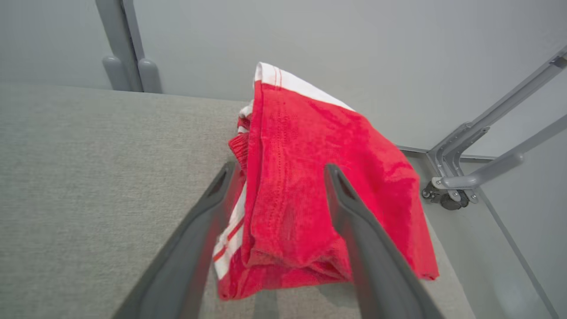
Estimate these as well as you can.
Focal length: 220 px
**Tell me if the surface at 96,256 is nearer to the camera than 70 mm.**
no

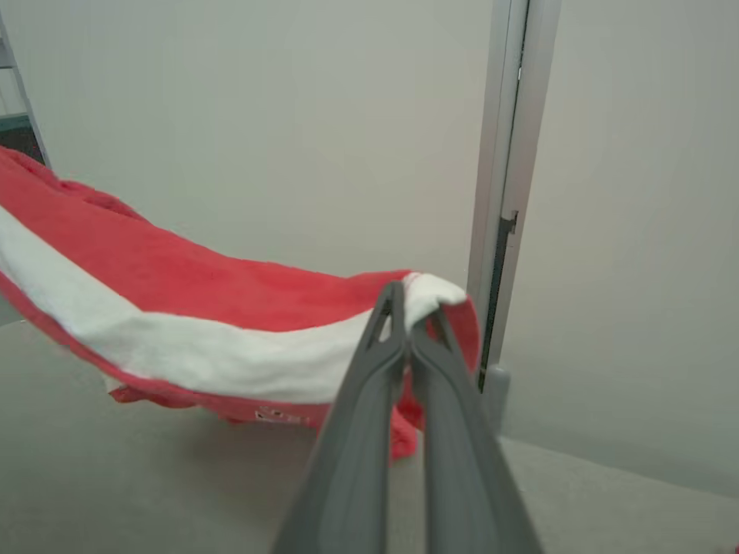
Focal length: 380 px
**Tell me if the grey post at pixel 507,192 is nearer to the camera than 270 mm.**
no

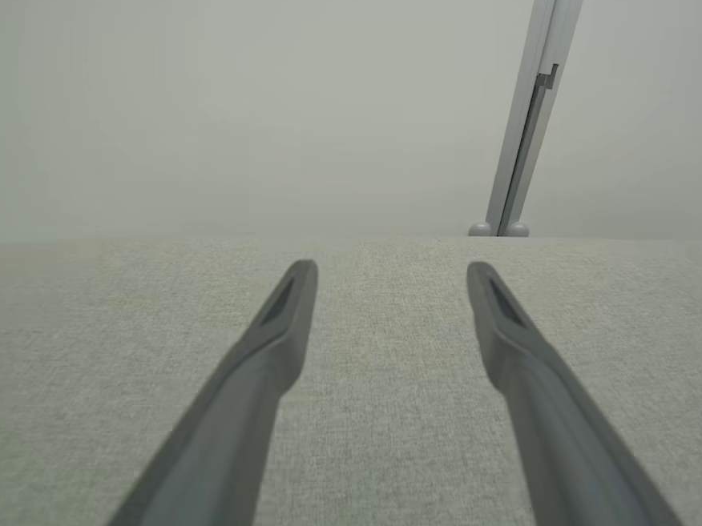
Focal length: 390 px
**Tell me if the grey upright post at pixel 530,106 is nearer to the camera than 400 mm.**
no

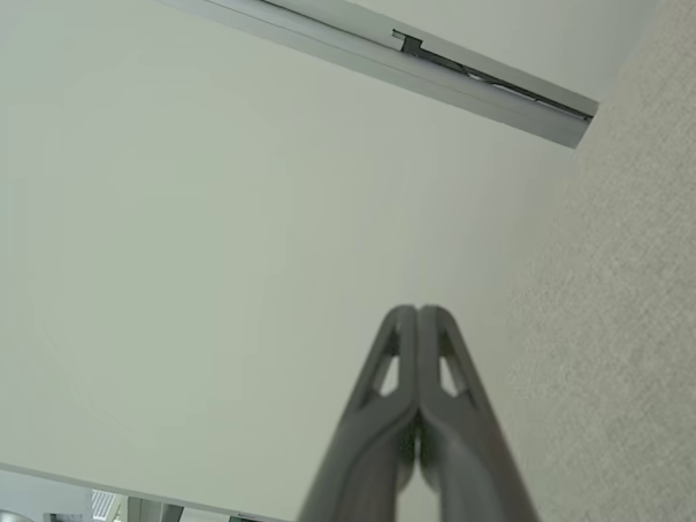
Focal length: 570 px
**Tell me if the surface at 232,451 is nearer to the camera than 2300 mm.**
yes

